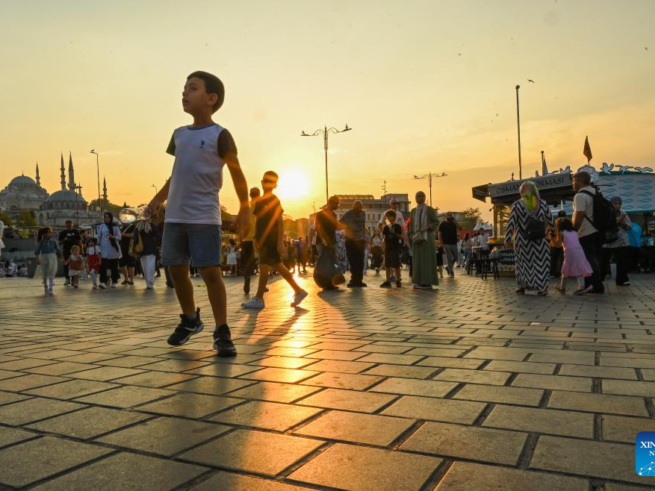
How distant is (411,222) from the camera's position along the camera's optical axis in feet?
37.2

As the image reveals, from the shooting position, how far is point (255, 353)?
154 inches

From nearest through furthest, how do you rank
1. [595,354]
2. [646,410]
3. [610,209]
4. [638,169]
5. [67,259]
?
[646,410]
[595,354]
[610,209]
[67,259]
[638,169]

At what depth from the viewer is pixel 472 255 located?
17.1m

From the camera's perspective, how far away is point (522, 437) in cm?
202

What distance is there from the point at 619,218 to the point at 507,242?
11.0 feet

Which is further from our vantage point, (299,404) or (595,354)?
(595,354)

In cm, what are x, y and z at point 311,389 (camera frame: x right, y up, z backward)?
(-8, -71, -280)

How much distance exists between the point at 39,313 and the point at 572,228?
845 cm

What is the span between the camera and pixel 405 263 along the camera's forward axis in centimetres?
2548

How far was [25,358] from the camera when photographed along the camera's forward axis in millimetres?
3790

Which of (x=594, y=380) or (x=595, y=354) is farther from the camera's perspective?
(x=595, y=354)

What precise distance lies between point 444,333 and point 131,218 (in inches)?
719

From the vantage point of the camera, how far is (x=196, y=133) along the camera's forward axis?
403cm

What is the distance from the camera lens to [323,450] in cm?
193

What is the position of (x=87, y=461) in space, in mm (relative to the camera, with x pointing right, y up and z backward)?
(-780, -701, -1854)

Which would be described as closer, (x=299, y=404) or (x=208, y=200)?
(x=299, y=404)

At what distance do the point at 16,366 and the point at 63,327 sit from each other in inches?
88.1

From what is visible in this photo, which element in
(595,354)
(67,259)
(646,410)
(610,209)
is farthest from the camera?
(67,259)

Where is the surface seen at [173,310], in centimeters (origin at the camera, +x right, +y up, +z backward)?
(-202, -85, -751)

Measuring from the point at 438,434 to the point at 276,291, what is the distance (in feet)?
30.7

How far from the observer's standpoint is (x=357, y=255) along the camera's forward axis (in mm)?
12014

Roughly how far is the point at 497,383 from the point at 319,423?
3.56ft
